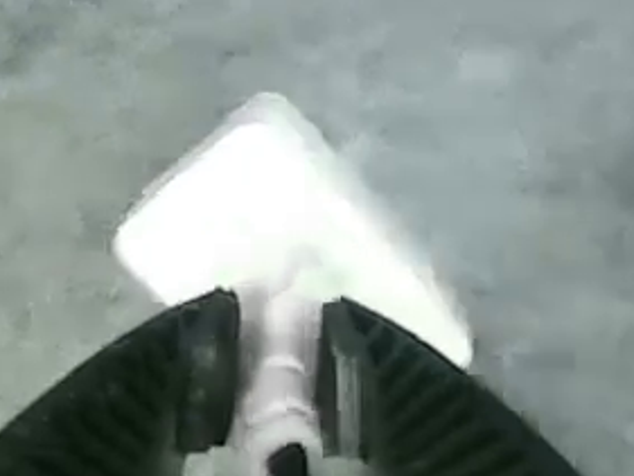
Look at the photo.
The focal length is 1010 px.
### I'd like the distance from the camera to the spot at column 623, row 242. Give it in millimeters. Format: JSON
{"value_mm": 146}

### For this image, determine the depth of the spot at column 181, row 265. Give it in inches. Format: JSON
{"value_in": 5.9}

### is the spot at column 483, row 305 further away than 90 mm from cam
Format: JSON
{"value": true}

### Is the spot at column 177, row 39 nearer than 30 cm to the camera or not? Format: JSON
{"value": true}

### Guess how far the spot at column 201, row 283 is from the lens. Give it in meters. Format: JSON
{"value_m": 0.149}

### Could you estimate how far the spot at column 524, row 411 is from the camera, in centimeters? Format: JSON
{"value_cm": 16.6}

